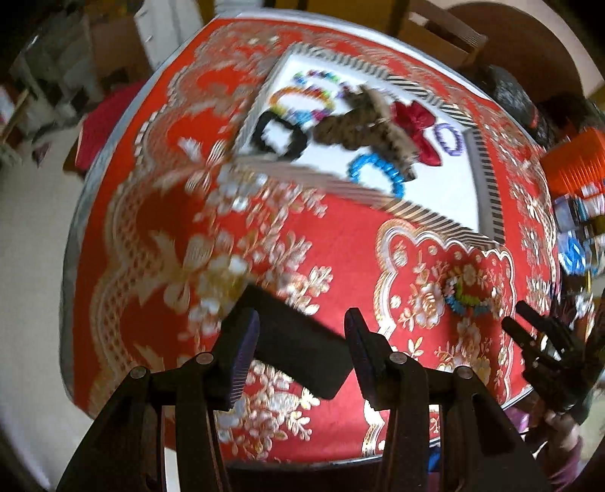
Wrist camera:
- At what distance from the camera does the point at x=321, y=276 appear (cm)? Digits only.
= 20.2
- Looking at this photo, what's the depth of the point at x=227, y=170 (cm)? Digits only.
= 20.7
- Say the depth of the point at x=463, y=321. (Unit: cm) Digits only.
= 22.3
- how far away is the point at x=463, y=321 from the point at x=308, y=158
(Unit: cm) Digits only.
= 25.8
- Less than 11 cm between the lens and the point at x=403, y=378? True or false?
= true
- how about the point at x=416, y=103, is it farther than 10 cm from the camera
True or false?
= true
